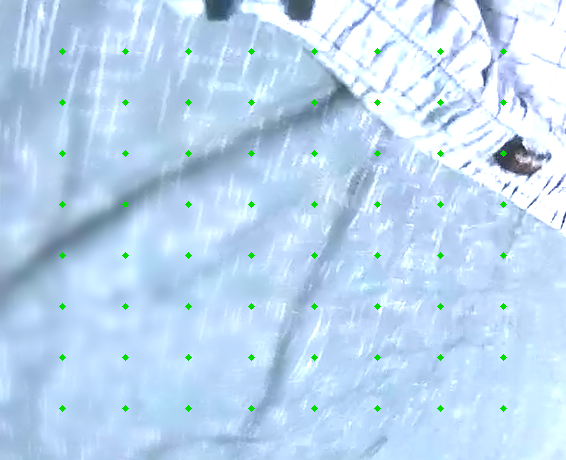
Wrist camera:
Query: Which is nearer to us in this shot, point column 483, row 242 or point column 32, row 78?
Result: Point column 32, row 78
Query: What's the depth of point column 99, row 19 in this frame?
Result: Around 13.4 cm
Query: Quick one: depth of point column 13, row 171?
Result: Around 15.0 cm
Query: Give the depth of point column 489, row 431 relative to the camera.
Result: Around 43.6 cm
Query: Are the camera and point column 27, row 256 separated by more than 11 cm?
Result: Yes
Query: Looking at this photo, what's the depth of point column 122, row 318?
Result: Around 19.9 cm
